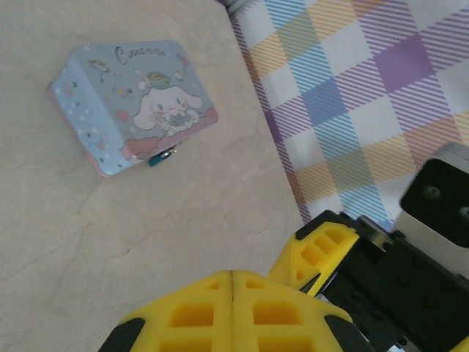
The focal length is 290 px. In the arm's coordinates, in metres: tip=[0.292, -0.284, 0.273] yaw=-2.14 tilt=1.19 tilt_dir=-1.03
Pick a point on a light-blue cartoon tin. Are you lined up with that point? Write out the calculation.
Light-blue cartoon tin: pixel (135, 103)
Spot straight below the gripper: (4, 321)
Error right in the picture ≈ 0.031 m
Error up in the picture ≈ 0.212 m
Picture right, in the arm's axes = (cos(yaw), sin(yaw)) = (cos(-2.14), sin(-2.14)) = (-0.539, -0.842)
Picture up, in the arm's axes = (-sin(yaw), cos(yaw)) = (0.842, -0.539)
Move = error right × picture right + error up × picture up = 0.031 × (-0.539, -0.842) + 0.212 × (0.842, -0.539) = (0.162, -0.140) m
New position = tip + move = (0.292, -0.284) + (0.162, -0.140) = (0.454, -0.424) m
Length of the move = √(0.162² + (-0.140)²) = 0.214 m
Lined up (within 0.02 m)? 0.214 ≥ 0.02, so no
